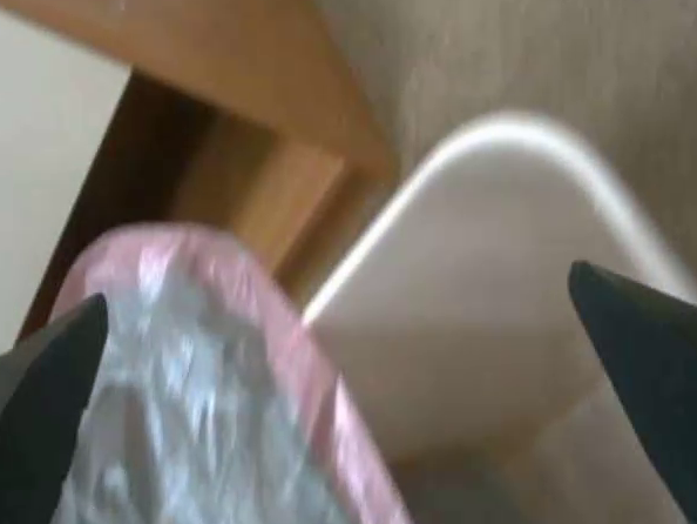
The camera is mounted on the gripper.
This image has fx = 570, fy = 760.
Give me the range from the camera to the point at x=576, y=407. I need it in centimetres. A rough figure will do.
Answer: 43 centimetres.
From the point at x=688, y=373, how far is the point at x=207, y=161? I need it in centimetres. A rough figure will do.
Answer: 61 centimetres.
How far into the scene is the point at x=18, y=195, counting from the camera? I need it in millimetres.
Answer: 376 millimetres.
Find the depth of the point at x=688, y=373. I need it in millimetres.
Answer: 95 millimetres.
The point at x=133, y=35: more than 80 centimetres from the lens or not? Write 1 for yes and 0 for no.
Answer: 0
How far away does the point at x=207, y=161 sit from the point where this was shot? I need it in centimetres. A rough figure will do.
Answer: 66 centimetres.
